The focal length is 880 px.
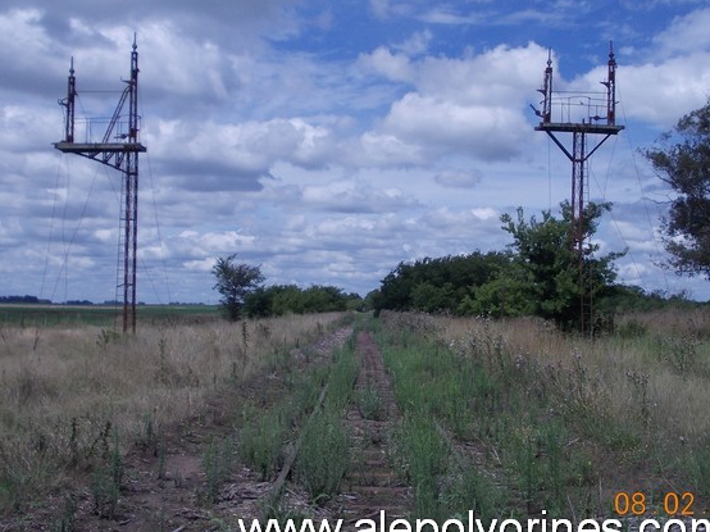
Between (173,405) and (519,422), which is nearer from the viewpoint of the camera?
(519,422)

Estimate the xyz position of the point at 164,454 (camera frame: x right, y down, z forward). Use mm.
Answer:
(-2287, 2264, 10724)

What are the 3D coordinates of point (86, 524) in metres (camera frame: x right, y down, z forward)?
(-2.35, 2.26, 7.83)

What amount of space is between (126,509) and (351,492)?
7.05 ft

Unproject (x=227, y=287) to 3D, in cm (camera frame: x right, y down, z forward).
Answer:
(-1070, 183, 7444)

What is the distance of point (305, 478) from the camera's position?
886cm

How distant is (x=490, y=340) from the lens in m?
18.6

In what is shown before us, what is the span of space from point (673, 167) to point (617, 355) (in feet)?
86.7

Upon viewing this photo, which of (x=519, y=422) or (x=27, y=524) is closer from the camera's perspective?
(x=27, y=524)

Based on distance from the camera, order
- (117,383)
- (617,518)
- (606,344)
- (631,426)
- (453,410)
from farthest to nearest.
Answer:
(606,344) → (117,383) → (453,410) → (631,426) → (617,518)

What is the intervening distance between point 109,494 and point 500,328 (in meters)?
15.0

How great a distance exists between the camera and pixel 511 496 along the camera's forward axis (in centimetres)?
818

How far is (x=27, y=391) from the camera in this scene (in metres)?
16.0

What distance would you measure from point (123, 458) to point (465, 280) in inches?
2344

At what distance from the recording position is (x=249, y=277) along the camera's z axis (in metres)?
75.3

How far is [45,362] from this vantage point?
2030cm

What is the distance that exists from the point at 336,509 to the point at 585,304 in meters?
19.8

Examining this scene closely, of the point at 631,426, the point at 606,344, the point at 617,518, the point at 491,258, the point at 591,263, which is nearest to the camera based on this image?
the point at 617,518

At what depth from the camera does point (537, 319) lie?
2525 centimetres

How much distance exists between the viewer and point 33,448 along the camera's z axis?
9.72 m

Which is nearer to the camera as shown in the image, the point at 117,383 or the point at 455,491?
the point at 455,491

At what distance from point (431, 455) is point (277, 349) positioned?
21027 millimetres

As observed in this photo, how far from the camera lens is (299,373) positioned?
22430mm
